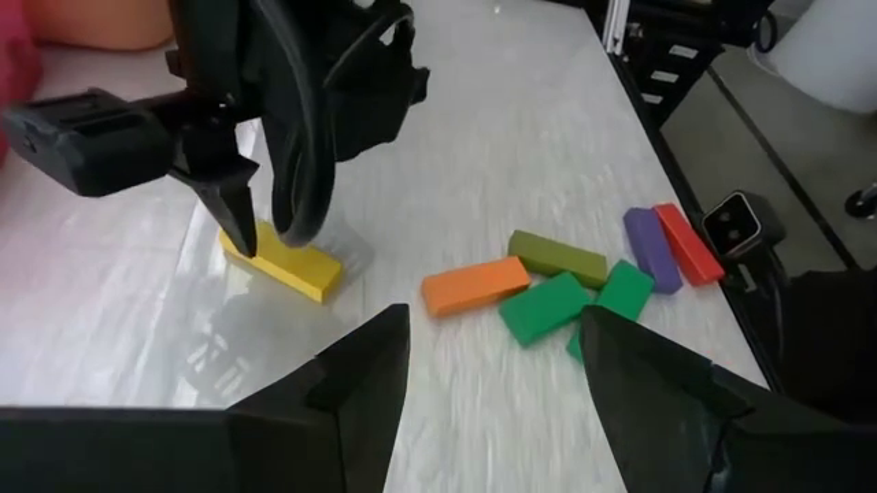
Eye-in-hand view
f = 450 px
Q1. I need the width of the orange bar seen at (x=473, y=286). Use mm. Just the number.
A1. 28

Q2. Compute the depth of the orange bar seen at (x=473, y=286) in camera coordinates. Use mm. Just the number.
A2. 292

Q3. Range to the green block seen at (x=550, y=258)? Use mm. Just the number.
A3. 321

